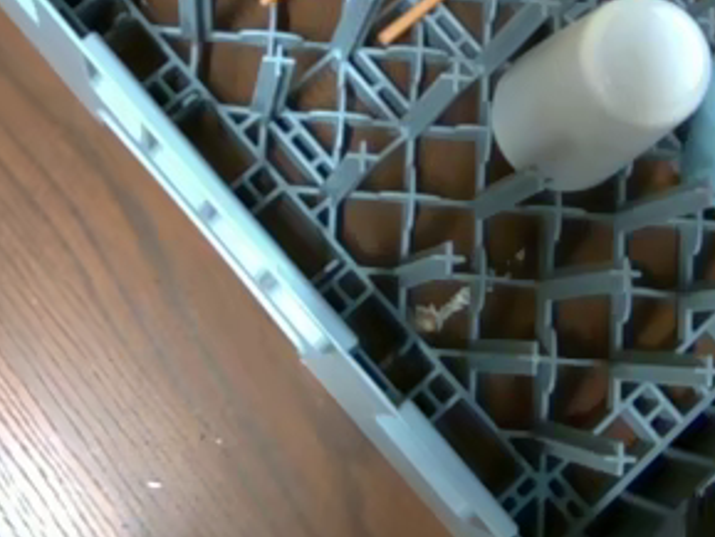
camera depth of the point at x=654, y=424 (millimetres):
434
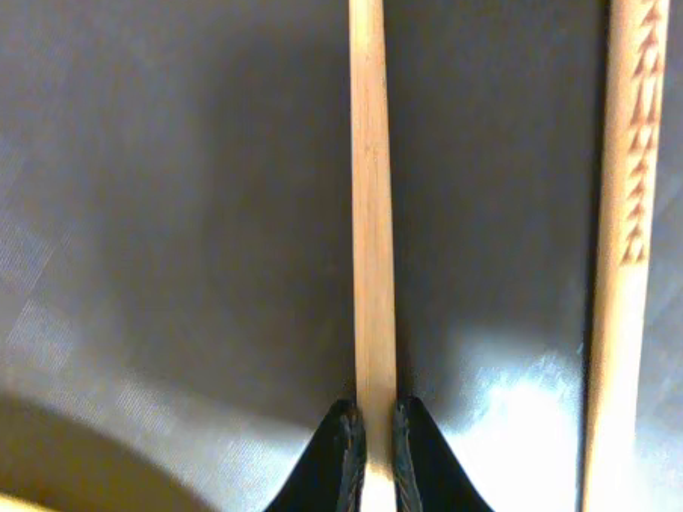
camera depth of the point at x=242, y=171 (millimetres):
90
